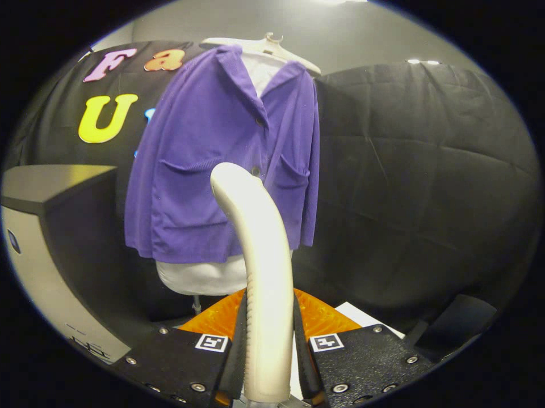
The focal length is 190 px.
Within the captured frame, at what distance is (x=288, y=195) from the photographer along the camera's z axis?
410 mm

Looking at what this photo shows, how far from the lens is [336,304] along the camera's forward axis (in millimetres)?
747

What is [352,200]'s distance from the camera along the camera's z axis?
2.481 feet

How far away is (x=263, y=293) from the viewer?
10.3 cm

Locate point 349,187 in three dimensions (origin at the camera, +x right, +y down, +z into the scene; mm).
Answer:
(343, -88, 774)

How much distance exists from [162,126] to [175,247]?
0.265 metres

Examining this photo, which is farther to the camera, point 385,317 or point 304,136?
point 385,317

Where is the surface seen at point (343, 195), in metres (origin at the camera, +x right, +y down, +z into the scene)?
(0.322, -0.045, 0.799)

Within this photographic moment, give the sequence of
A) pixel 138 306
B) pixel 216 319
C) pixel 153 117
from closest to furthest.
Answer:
1. pixel 216 319
2. pixel 153 117
3. pixel 138 306

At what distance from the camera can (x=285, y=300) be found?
10.2 cm

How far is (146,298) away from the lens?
552 millimetres

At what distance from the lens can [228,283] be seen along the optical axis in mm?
389

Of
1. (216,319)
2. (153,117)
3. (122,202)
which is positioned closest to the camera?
(216,319)

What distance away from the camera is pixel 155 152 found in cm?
27.7

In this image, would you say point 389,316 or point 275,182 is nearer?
point 275,182

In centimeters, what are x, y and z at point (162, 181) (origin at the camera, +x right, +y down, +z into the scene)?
(-19.6, -4.8, 29.1)

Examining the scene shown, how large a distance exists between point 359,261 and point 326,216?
299mm

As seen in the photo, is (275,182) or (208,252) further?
(275,182)

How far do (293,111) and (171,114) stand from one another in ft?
0.849

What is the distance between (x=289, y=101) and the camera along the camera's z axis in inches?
14.34

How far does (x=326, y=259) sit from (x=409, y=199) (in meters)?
0.502

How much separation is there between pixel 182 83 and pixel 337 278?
3.226 feet

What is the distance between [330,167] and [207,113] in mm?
701
